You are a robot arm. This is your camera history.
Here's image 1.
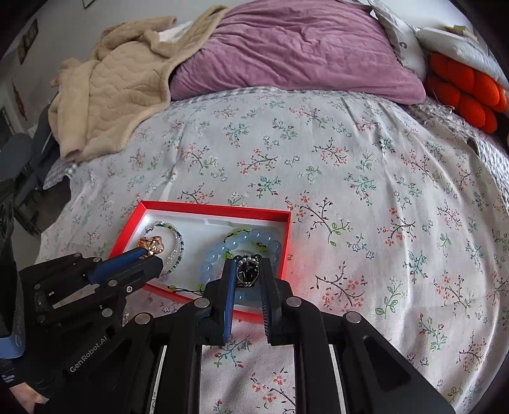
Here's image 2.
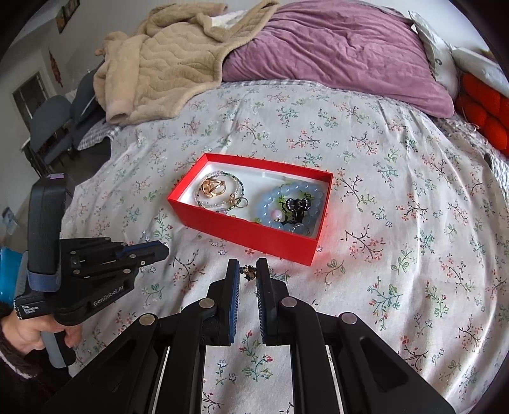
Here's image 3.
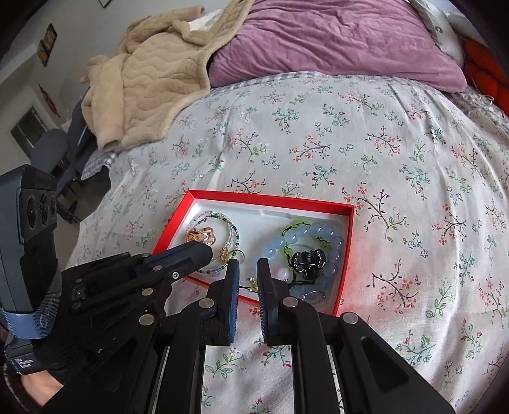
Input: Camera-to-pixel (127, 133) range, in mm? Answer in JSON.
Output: {"answer_mm": 564}
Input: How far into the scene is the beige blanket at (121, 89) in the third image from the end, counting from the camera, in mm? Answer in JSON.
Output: {"answer_mm": 463}
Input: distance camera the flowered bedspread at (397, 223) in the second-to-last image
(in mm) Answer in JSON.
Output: {"answer_mm": 204}
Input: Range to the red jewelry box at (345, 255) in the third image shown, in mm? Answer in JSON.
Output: {"answer_mm": 128}
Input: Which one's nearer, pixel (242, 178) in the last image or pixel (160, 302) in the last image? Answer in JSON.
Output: {"answer": "pixel (160, 302) in the last image"}
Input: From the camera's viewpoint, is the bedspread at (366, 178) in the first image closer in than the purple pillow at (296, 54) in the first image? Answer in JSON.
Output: {"answer": true}
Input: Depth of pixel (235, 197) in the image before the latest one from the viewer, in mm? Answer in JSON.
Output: {"answer_mm": 238}
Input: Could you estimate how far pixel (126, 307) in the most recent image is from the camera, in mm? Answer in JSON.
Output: {"answer_mm": 77}
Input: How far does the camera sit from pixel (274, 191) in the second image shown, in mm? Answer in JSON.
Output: {"answer_mm": 222}
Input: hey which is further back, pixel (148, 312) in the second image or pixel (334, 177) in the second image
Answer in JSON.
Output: {"answer": "pixel (334, 177) in the second image"}
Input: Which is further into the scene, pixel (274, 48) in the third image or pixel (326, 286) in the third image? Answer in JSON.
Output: {"answer": "pixel (274, 48) in the third image"}
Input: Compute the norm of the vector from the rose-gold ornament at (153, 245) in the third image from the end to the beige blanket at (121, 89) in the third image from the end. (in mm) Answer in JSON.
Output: {"answer_mm": 640}
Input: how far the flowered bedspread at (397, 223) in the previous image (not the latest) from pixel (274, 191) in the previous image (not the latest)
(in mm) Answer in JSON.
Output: {"answer_mm": 174}
